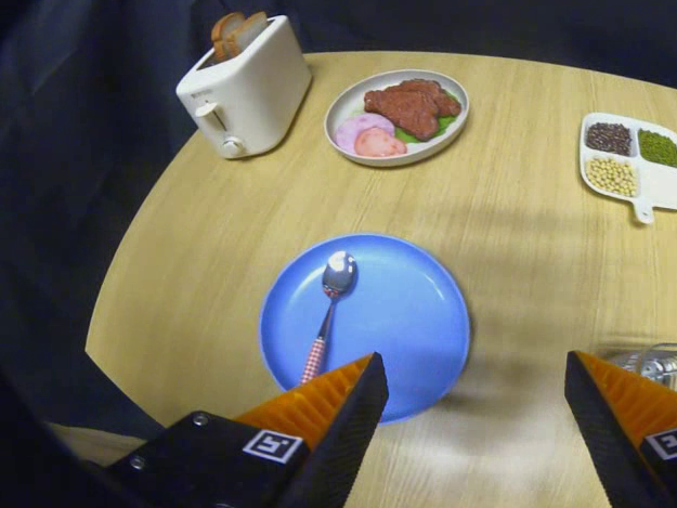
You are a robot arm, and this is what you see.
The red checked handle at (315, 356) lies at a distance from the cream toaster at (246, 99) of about 35.4 centimeters.
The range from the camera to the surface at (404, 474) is 26.2 centimeters.
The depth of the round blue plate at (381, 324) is 32.9 centimeters.
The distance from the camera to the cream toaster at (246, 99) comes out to 41.4 centimeters.
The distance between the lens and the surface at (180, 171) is 57.3 centimeters.
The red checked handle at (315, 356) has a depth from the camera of 30.9 centimeters.
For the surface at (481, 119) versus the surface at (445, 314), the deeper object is the surface at (481, 119).
